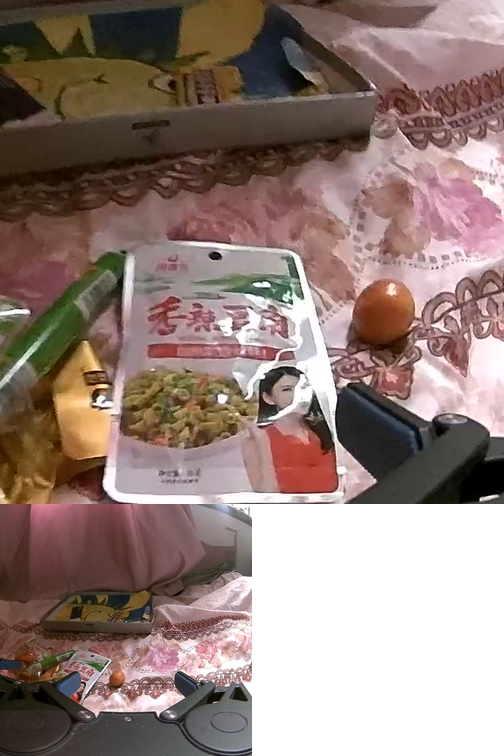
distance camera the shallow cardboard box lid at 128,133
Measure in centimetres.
31.5 cm
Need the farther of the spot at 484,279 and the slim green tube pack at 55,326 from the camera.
the spot at 484,279
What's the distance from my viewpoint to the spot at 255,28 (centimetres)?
50.3 cm
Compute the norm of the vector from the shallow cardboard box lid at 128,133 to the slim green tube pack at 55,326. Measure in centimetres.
13.9 cm
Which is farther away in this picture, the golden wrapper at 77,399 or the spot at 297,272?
the spot at 297,272
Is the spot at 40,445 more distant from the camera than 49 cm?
no
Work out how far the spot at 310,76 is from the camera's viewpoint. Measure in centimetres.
42.8 cm
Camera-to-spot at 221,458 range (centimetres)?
20.4 cm
